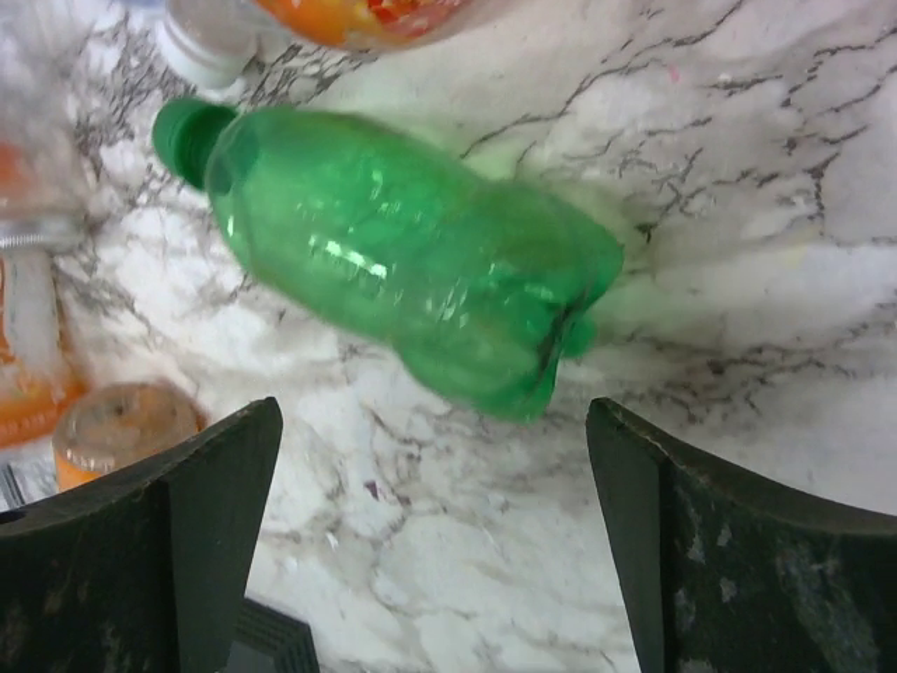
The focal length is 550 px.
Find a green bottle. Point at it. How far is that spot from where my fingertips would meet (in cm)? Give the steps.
Where the fingertips would meet: at (431, 412), depth ≈ 14.9 cm
Green bottle: at (468, 272), depth ≈ 12.5 cm
Forward = object depth - fingertip depth = 12.5 - 14.9 = -2.4 cm
Right of the fingertips ≈ 0.9 cm
Down from the fingertips ≈ -3.5 cm
Straight-line distance = √(forward² + right² + down²) = √((-2.4)² + 0.9² + (-3.5)²) = 4.3 cm
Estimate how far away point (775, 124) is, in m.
0.132
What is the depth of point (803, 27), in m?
0.124
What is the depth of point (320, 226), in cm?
14.2
